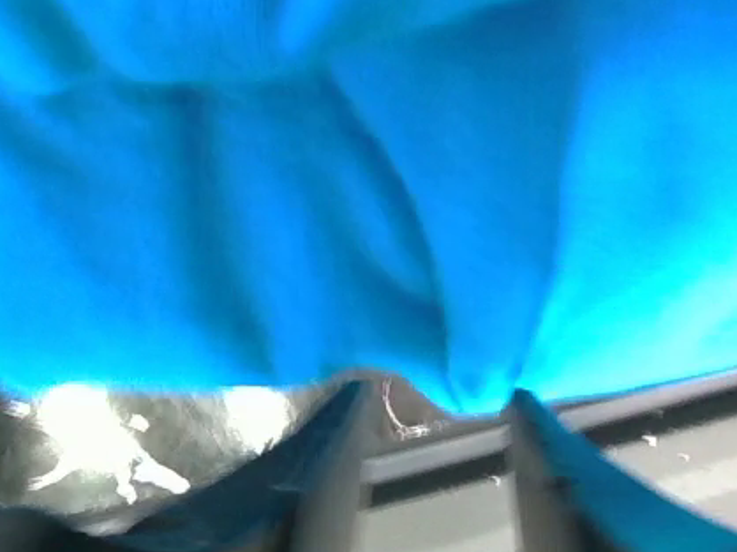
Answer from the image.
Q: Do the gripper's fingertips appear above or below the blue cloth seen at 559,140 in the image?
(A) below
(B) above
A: (A) below
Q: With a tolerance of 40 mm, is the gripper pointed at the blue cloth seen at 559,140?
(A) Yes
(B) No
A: (B) No
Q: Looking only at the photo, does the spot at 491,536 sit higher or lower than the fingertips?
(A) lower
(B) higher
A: (A) lower
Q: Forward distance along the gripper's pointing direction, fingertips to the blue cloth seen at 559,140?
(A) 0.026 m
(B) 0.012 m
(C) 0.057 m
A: (B) 0.012 m
